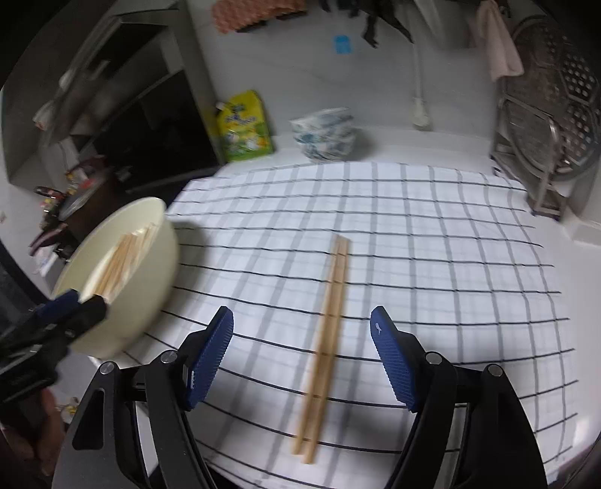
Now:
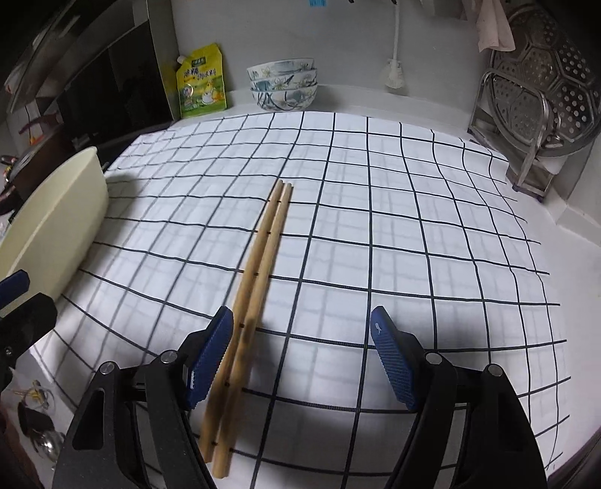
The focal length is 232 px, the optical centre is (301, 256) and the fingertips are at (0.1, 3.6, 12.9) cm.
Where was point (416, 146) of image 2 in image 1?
[445, 188]
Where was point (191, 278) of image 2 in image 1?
[278, 321]
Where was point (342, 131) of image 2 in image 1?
[382, 180]
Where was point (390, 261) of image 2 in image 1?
[429, 300]
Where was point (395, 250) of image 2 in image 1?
[432, 290]
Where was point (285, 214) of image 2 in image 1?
[348, 266]
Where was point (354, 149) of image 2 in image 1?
[394, 198]
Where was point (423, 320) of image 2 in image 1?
[451, 342]
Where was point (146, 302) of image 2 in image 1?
[239, 340]
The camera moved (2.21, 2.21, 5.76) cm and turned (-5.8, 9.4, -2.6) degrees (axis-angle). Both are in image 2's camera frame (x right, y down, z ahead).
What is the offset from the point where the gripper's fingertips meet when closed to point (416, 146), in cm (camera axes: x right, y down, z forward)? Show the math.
Same point in image 1: (445, 188)
Lens distortion: too large to triangulate
Depth ≈ 25.5 cm
Right of the camera ≈ 15.3 cm
Down from the camera ≈ -14.7 cm
From the fingertips = (right, down, depth) - fingertips = (15.3, -14.7, 25.5) - (0.1, 3.6, 12.9) = (15.2, -18.3, 12.6) cm
Would the fingertips close on that exact spot? no
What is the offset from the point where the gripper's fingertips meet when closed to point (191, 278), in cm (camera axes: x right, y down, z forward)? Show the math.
Same point in image 1: (278, 321)
Lens distortion: too large to triangulate
Depth ≈ 15.7 cm
Right of the camera ≈ -8.2 cm
Down from the camera ≈ 1.7 cm
From the fingertips = (right, down, depth) - fingertips = (-8.2, 1.7, 15.7) - (0.1, 3.6, 12.9) = (-8.3, -1.9, 2.8) cm
Would the fingertips close on that exact spot? no
